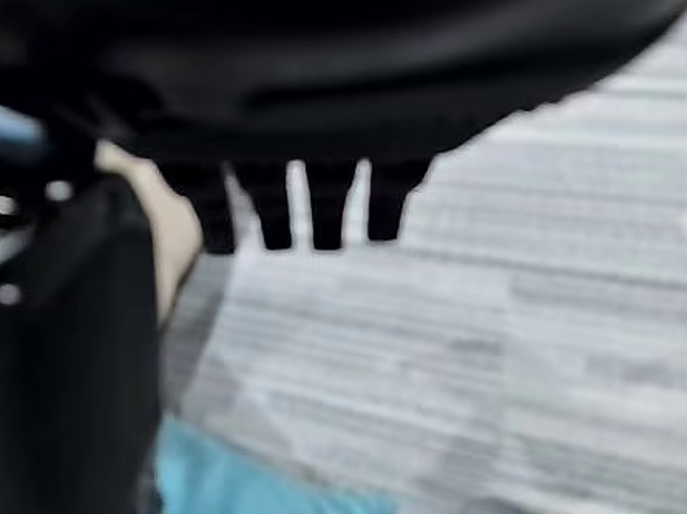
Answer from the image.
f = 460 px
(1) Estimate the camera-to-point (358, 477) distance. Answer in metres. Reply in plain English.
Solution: Roughly 0.506 m.
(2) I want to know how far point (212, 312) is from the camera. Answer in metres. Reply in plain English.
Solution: Depth: 0.625 m.
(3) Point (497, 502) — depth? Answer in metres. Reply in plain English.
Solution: Maybe 0.476 m.
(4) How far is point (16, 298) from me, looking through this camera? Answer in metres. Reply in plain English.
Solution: Its depth is about 0.066 m.
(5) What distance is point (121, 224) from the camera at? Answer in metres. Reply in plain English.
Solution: I'd estimate 0.088 m.
